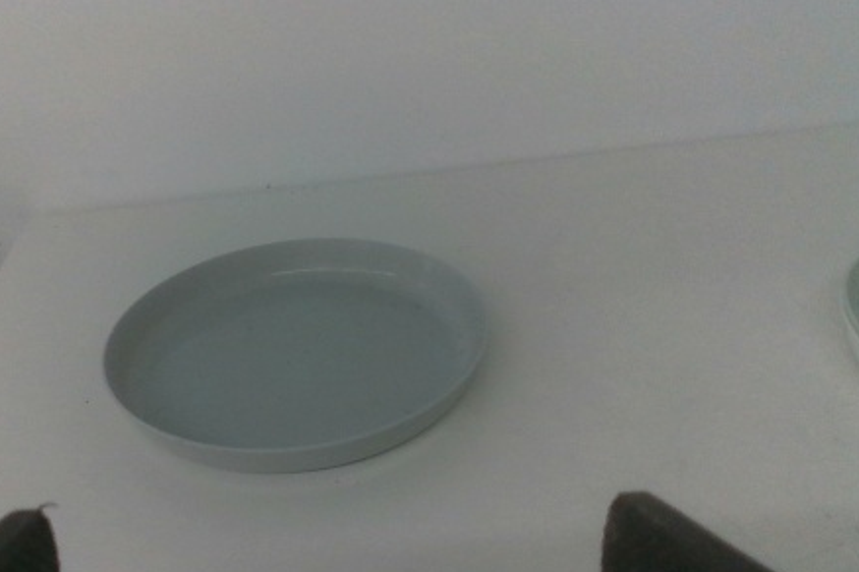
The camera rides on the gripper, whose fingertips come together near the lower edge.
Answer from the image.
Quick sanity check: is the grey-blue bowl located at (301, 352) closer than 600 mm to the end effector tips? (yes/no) yes
